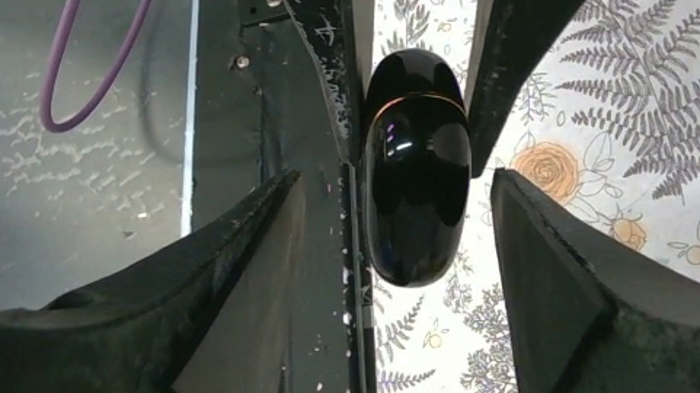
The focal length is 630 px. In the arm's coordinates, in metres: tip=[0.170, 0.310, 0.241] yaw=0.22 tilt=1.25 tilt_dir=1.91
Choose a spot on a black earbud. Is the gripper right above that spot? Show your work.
Black earbud: pixel (418, 141)
Where the gripper would land: (396, 183)
Offset right in the picture ~ 0.012 m
Offset up in the picture ~ 0.004 m
Picture right, in the arm's axes = (cos(yaw), sin(yaw)) = (cos(0.22), sin(0.22)) = (0.976, 0.218)
Picture up, in the arm's axes = (-sin(yaw), cos(yaw)) = (-0.218, 0.976)
Move = offset right * picture right + offset up * picture up = 0.012 * (0.976, 0.218) + 0.004 * (-0.218, 0.976) = (0.011, 0.007) m
Goal = tip + move = (0.170, 0.310) + (0.011, 0.007) = (0.181, 0.317) m
Distance to move = sqrt(0.011**2 + 0.007**2) = 0.013 m
Lined up (within 0.02 m)? 0.013 < 0.02, so yes
